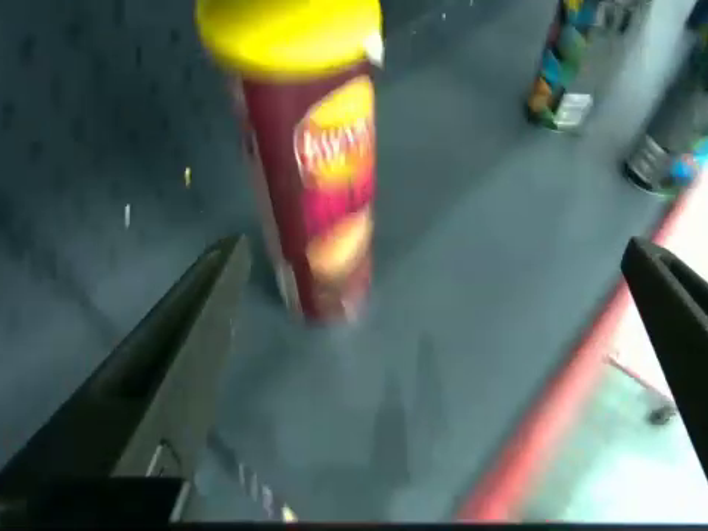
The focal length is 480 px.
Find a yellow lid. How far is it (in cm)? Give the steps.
Location: (272, 37)
Endpoints: (202, 39), (366, 39)
Apparent span = 366 − 202 = 164 px
True span ≈ 6.2 cm
Distance from the camera = focal length × true span ÷ apparent span = 480 × 6.2 ÷ 164 = 18.1 cm
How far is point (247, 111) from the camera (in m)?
0.203
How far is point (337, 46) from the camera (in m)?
0.182
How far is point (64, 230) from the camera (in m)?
0.316
